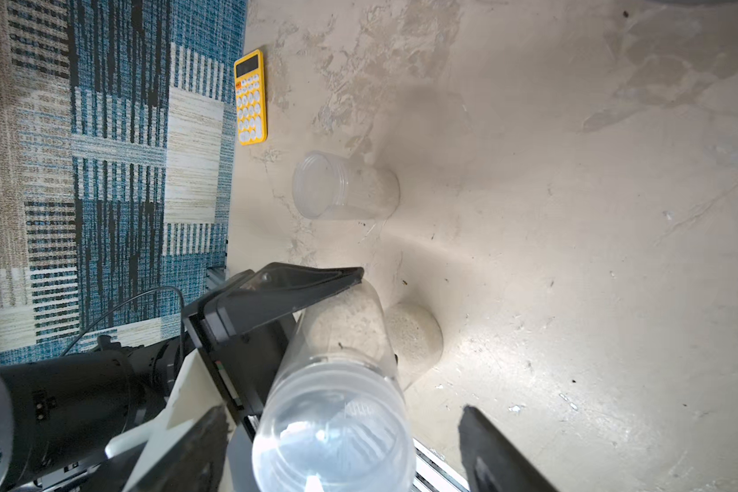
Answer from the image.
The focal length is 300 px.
**Question:** Check whether the translucent lid at (335, 460) sits less than 3cm away from the jaw tips. (Y/N)
**Answer:** Y

